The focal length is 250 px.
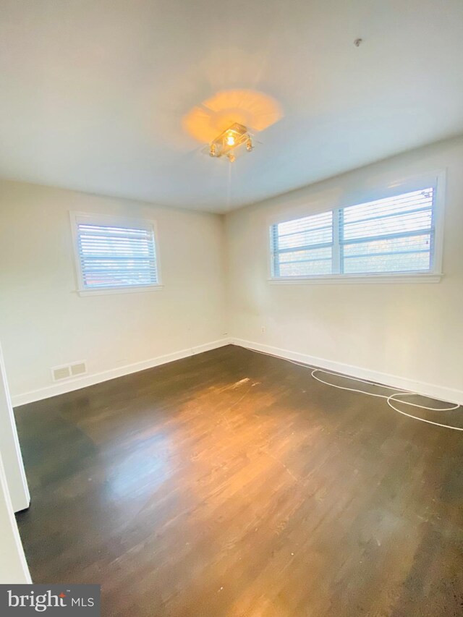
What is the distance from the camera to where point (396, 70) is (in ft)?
4.84

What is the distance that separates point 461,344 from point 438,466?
50.9 inches

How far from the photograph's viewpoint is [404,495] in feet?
5.08

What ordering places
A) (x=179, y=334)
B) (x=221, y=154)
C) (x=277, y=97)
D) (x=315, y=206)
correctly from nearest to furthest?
(x=277, y=97), (x=221, y=154), (x=315, y=206), (x=179, y=334)

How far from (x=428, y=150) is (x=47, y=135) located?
337 cm

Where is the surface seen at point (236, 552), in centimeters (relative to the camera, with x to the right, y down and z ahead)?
(3, 122, 127)

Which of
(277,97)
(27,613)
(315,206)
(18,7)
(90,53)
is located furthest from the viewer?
(315,206)

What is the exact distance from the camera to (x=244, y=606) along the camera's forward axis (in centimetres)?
106

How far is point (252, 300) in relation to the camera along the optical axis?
4.47m

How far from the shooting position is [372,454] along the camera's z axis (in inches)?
74.1

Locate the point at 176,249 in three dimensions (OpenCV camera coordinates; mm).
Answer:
(-902, -956, 4121)

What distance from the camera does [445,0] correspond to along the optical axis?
3.60 ft

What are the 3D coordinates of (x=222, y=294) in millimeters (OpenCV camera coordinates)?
(-175, -266, 4891)

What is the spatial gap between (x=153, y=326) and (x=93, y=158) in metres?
2.32

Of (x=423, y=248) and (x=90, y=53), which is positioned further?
(x=423, y=248)

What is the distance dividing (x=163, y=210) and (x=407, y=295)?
347 centimetres

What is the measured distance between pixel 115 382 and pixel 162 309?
1248 millimetres

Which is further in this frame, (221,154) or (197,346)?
(197,346)

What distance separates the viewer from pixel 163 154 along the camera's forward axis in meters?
2.33

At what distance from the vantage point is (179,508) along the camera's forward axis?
4.99 feet

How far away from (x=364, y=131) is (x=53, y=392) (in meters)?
4.24

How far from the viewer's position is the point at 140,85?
4.93 ft

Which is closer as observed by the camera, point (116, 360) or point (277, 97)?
point (277, 97)
